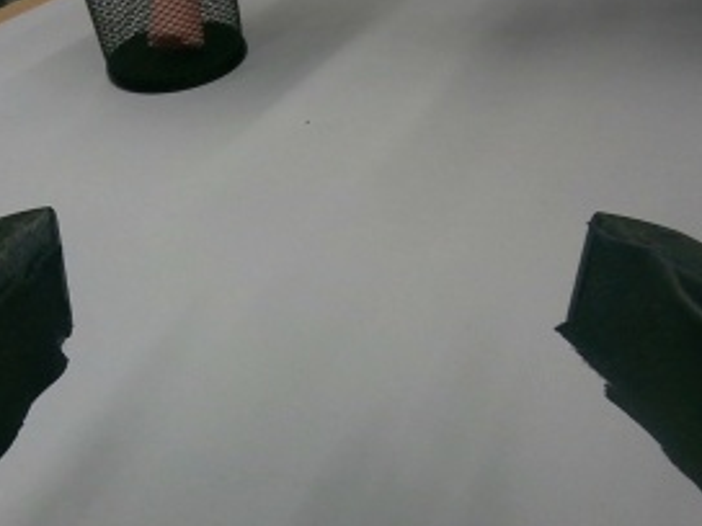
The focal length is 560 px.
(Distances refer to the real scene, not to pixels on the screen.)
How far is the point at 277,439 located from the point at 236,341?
37 mm

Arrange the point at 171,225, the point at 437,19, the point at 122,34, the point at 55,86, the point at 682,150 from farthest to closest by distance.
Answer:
the point at 437,19, the point at 55,86, the point at 122,34, the point at 682,150, the point at 171,225

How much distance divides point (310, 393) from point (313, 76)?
0.649 ft

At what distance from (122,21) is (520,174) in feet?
0.701

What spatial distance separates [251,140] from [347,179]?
2.16 inches

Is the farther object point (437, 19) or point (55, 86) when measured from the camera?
point (437, 19)

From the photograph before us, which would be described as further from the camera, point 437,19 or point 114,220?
point 437,19

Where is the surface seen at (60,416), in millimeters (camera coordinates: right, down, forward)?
(-86, 46, 156)

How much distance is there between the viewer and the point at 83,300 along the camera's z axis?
7.44 inches

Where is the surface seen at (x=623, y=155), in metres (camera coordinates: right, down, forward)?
(0.110, -0.044, 0.244)

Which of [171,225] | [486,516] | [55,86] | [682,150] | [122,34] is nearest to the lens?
[486,516]

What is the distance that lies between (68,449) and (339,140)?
0.171m

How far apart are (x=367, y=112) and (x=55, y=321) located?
0.213 m

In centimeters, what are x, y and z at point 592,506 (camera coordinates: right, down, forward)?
(5.6, 5.8, 14.1)

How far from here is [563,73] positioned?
29.5 centimetres

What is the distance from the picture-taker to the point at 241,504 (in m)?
0.139

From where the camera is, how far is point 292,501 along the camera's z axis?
0.459 feet

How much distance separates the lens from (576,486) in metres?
0.144

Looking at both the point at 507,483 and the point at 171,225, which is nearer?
the point at 507,483

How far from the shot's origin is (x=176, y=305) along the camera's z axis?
188 millimetres

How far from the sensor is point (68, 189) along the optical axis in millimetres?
237

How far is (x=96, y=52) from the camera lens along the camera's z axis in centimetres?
33.9

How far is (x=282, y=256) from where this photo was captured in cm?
20.4
